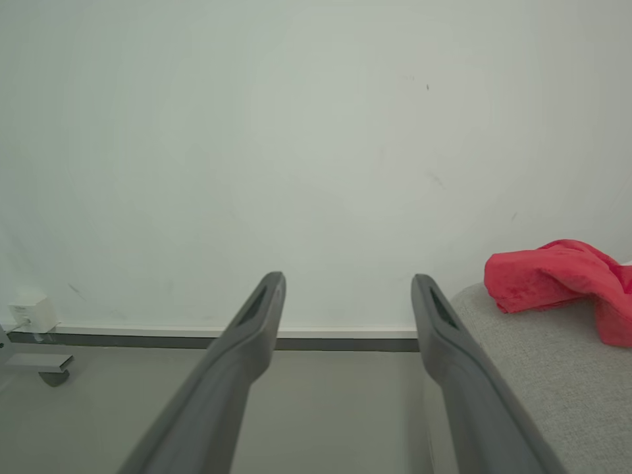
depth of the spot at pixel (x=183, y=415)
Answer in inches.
2.4 inches
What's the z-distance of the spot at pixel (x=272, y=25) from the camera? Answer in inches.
22.8 inches
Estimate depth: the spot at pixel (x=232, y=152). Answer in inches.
26.5 inches
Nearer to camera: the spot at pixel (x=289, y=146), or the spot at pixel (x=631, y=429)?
the spot at pixel (x=631, y=429)
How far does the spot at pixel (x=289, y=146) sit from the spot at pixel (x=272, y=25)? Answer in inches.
7.8 inches
